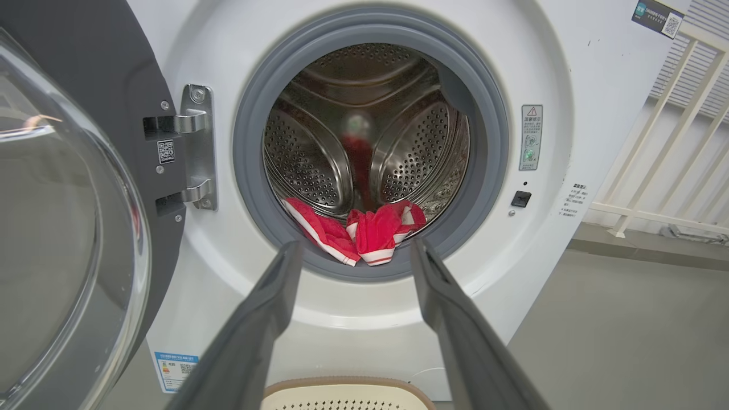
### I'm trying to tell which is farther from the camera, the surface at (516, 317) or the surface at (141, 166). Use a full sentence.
Of the surface at (516, 317) and the surface at (141, 166), the more distant from the viewpoint is the surface at (516, 317).

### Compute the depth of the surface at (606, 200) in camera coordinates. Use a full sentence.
Seen from the camera, the surface at (606, 200) lies at a depth of 1261 mm.

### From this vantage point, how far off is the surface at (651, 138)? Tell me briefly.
The depth of the surface at (651, 138) is 1140 mm.

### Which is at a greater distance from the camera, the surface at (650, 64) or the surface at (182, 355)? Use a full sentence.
Of the pair the surface at (650, 64) and the surface at (182, 355), the one farther out is the surface at (182, 355).

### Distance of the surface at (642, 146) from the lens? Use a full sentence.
As far as I can tell, the surface at (642, 146) is 1120 mm from the camera.

